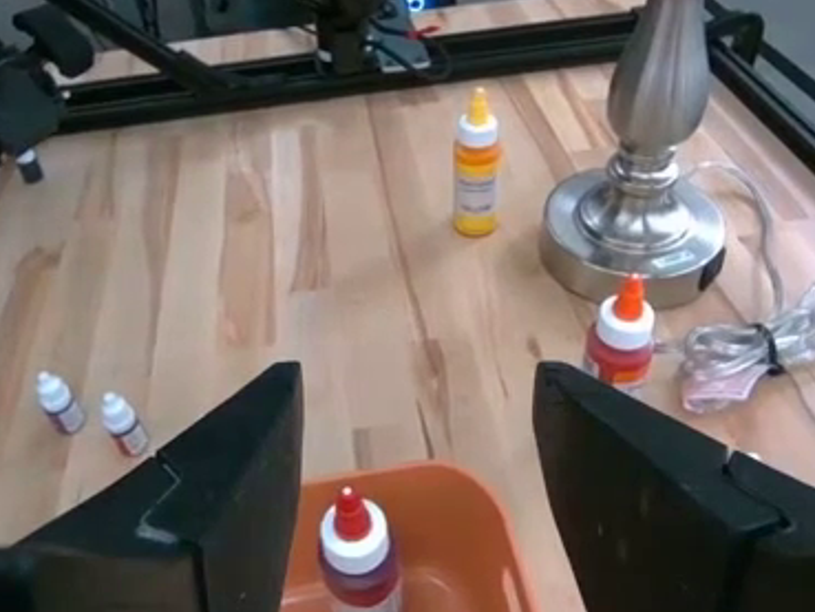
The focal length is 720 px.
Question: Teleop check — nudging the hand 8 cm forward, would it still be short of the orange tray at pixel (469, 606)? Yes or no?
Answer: yes

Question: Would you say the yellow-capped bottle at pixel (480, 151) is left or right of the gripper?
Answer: right

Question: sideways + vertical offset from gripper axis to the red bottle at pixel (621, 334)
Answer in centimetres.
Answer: right: 11.9 cm, down: 9.8 cm

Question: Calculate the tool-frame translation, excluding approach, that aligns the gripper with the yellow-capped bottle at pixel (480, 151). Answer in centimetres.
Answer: right: 7.1 cm, down: 4.0 cm

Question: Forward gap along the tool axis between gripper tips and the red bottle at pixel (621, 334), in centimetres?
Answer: 23.5 cm

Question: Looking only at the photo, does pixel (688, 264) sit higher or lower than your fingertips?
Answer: higher

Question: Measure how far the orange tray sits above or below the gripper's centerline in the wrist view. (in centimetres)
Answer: down: 21.8 cm

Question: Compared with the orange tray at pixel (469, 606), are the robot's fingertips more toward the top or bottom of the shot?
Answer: top

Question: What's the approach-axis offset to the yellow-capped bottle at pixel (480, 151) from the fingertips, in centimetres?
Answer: 42.0 cm

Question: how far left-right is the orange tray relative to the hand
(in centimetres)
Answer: right: 4.0 cm

